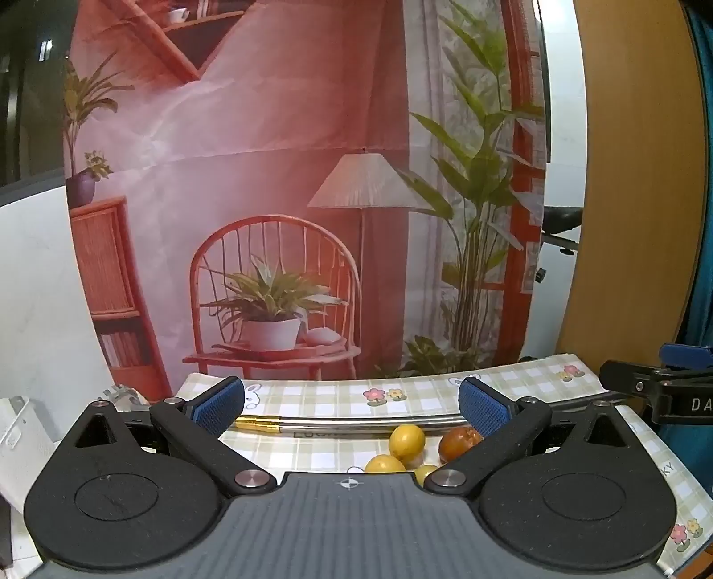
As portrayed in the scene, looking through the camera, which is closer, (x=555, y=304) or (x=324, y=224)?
(x=324, y=224)

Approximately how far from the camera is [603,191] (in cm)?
56.0

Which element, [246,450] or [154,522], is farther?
[246,450]

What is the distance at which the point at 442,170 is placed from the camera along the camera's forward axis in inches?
27.85

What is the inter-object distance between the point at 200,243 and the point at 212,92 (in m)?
0.348

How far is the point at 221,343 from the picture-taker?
0.806 metres

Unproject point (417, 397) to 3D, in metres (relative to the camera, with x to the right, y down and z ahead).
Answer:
(0.130, 0.186, 0.621)

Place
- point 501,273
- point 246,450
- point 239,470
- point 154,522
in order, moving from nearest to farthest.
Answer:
point 154,522 < point 239,470 < point 246,450 < point 501,273

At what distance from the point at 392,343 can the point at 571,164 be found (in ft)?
3.441

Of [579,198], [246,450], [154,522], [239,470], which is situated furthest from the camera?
[579,198]

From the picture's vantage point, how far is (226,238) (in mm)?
704

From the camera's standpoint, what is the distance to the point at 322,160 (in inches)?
26.28

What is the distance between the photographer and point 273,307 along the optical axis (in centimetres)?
78.4

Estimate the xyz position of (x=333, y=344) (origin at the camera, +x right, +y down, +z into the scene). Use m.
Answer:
(-0.046, 0.110, 0.848)

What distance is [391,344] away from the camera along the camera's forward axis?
872 millimetres

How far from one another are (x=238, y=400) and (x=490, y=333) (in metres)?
0.872

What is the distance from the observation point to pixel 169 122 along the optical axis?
0.581 m

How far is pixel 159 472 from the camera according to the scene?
2.18 inches

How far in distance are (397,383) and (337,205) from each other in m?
0.402

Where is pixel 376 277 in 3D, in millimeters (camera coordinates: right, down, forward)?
(60, -58, 791)

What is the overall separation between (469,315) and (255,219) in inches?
23.37

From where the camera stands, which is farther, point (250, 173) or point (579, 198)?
point (579, 198)

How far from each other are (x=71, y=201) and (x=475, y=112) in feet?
3.349
